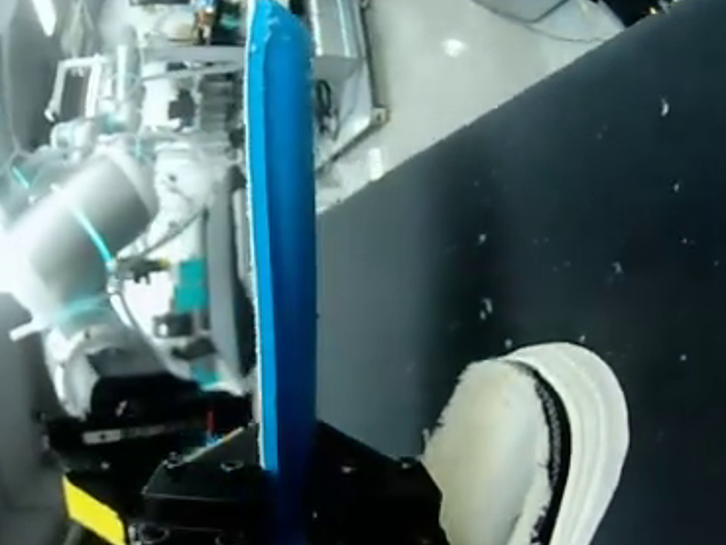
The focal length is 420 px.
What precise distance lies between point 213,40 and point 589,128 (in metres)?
2.40

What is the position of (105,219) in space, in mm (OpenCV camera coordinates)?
(-232, -50, 324)

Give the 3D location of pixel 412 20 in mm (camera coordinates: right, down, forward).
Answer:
(238, -997, 1443)

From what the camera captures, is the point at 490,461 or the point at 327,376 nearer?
the point at 490,461

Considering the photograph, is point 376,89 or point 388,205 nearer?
point 388,205

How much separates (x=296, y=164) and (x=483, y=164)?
178 millimetres

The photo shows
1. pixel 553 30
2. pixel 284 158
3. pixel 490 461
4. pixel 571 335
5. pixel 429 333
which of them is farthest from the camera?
pixel 553 30

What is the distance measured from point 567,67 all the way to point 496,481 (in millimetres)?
179

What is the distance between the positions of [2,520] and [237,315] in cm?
377.8

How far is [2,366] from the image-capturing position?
9.206ft

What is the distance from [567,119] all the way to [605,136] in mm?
23

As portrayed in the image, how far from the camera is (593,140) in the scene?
0.507 ft

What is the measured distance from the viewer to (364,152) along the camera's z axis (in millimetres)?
1934

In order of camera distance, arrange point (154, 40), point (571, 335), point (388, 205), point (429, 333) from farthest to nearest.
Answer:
point (154, 40)
point (388, 205)
point (429, 333)
point (571, 335)

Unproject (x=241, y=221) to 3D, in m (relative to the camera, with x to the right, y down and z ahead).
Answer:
(-0.385, -0.165, 1.280)

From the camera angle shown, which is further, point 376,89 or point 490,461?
point 376,89

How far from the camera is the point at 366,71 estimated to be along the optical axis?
68.74 inches

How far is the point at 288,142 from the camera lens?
7.1 cm

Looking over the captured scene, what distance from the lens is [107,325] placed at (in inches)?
11.64

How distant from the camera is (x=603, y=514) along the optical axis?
0.458ft

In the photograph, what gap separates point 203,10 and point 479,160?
7.740ft

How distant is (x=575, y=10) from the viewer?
0.73 m

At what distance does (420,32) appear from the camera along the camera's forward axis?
1.41 m
